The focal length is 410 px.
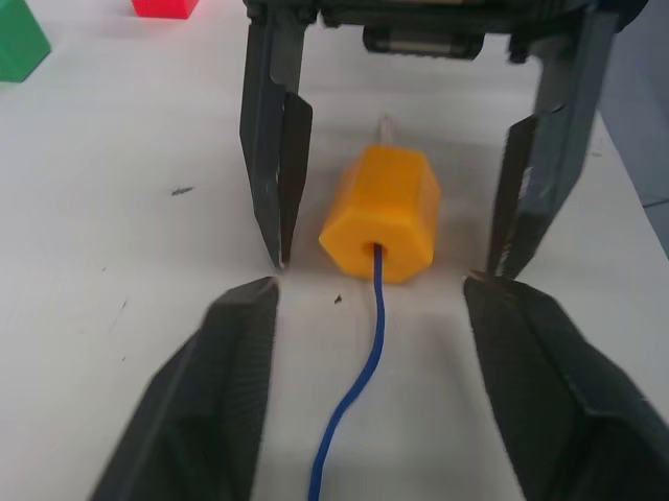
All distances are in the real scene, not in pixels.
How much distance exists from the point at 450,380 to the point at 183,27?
219 millimetres

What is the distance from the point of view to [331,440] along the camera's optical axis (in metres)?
0.095

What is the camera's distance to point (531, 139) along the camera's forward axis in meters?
0.099

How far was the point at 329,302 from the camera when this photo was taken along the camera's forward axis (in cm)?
11.7

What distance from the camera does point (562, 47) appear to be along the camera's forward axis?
0.328ft

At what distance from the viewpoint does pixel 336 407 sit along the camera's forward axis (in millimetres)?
100

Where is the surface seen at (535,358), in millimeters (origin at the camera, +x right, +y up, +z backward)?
(32, -17, -64)

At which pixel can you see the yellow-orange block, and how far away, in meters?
(382,214), 0.102 meters

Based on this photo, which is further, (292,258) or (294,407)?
(292,258)

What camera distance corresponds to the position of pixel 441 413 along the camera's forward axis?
0.098 meters

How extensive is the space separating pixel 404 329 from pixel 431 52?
0.264ft

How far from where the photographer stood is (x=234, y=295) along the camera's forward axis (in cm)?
8.1

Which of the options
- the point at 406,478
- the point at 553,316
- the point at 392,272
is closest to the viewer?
the point at 553,316

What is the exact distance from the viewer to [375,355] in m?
0.108

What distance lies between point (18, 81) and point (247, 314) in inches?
7.57

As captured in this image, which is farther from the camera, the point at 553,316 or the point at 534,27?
the point at 534,27

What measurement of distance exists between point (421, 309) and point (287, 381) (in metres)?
0.042

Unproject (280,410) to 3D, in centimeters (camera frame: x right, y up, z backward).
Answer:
(-1.3, -3.9, -9.9)
